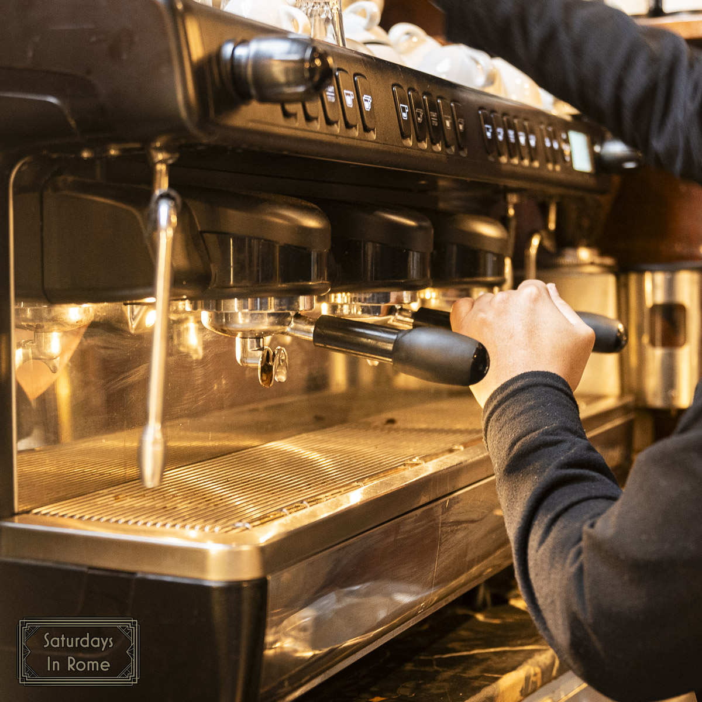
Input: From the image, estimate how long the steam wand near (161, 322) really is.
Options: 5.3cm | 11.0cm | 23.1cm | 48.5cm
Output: 23.1cm
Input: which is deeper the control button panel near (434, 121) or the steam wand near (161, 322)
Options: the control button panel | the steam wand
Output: the control button panel
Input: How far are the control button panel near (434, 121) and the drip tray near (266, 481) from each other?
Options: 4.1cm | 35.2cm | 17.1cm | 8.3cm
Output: 35.2cm
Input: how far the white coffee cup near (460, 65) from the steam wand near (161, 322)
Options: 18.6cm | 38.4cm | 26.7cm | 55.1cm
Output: 55.1cm
